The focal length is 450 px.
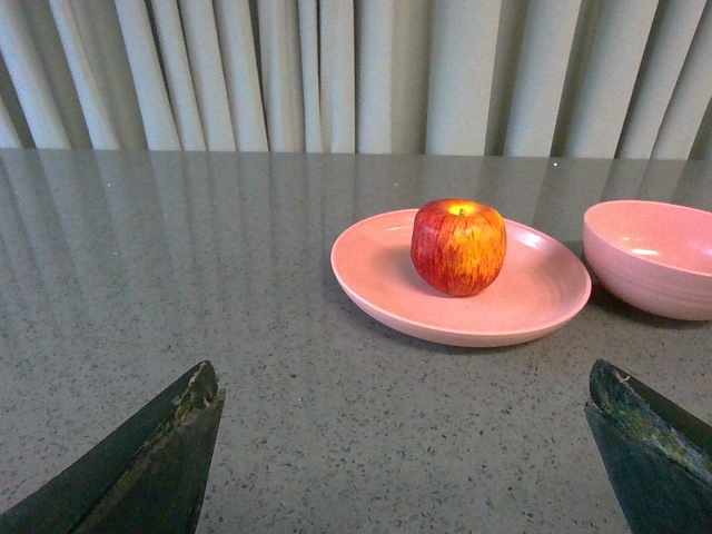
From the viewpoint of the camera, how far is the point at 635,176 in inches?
25.71

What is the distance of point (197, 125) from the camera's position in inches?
27.69

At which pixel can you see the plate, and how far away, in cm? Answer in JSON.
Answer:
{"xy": [378, 279], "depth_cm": 35.1}

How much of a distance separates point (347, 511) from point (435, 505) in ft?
0.126

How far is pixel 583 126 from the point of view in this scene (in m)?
0.711

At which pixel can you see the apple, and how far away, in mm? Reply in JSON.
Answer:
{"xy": [456, 246], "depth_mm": 293}

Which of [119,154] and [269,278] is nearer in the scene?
[269,278]

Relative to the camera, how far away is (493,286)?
34.7cm

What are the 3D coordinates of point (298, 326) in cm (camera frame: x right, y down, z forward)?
(-3.9, 3.7, 30.5)

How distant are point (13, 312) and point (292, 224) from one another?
0.811ft

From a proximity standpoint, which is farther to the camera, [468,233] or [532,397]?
[468,233]

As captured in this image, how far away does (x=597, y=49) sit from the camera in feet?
2.128

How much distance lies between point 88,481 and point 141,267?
1.135ft

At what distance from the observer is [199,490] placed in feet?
0.298

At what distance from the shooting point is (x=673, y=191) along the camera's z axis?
0.595m

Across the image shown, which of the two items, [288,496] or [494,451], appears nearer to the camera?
[288,496]

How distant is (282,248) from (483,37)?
1.493ft

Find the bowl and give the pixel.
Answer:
[656,259]

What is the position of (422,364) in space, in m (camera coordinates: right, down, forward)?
(0.041, 0.056, 0.273)

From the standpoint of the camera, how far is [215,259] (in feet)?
1.284
